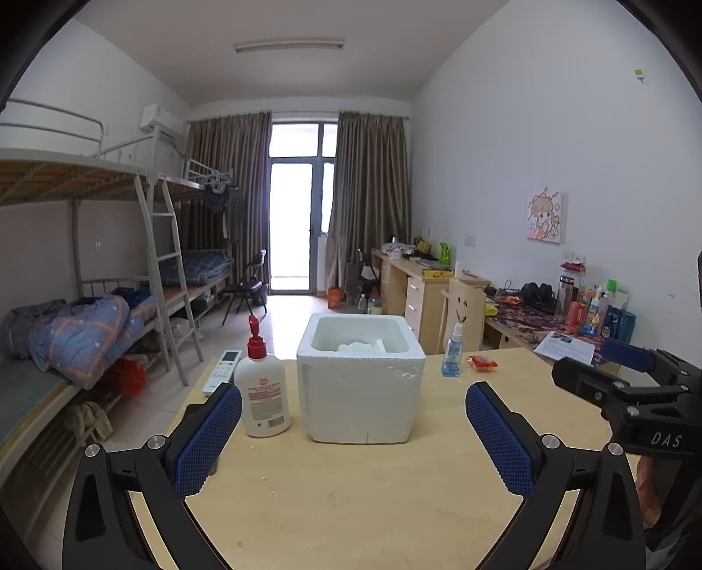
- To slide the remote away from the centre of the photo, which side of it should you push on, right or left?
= right
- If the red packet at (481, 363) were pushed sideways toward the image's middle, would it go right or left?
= left
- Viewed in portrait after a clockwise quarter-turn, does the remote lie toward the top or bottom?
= top
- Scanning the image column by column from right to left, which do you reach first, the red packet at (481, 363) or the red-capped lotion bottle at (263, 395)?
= the red packet
